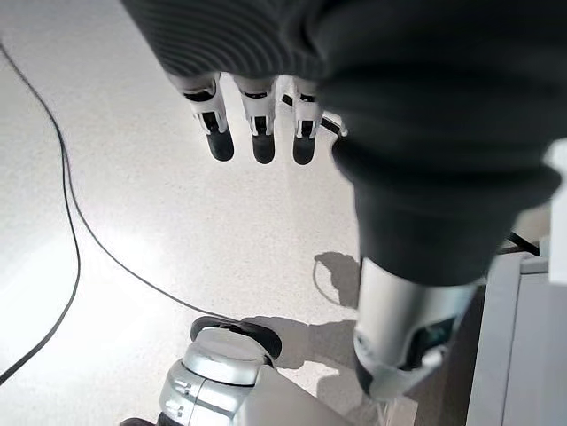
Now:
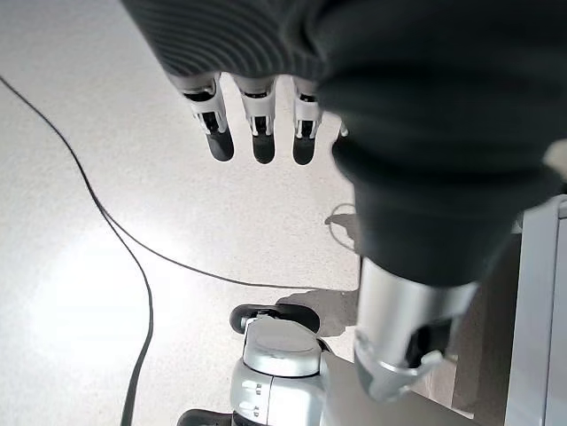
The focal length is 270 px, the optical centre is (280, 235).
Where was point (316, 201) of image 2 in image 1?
[297, 226]
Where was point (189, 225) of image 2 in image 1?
[167, 229]
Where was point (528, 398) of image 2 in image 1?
out of view
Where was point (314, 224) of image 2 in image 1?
[291, 246]
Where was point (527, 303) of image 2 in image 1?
[488, 356]
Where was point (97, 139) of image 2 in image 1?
[93, 134]
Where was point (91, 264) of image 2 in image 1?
[59, 252]
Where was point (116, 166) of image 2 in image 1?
[106, 162]
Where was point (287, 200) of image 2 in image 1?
[269, 219]
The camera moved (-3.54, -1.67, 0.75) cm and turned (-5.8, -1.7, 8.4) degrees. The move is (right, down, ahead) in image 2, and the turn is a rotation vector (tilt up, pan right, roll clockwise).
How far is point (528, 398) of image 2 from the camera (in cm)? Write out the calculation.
Match in image 1: out of view, so can't triangulate
Estimated depth ~ 51.8 cm
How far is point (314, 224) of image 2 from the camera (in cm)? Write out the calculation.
Match in image 1: (291, 246)
Lens distortion: small
Corrected for the turn = (291, 246) rotated by (5.8, 1.7, -8.4) degrees = (299, 216)
Parallax in x = 299 - 314 = -15 px
Pixels from centre = 299 - 280 = 19 px
Depth = (focal length * move right - pixels from centre * move ahead) / parallax = (270 * (-3.54) - 19 * 0.75) / (-15) = (-955.8 - 14.25) / (-15) = -970.05 / (-15) = 64.7 cm
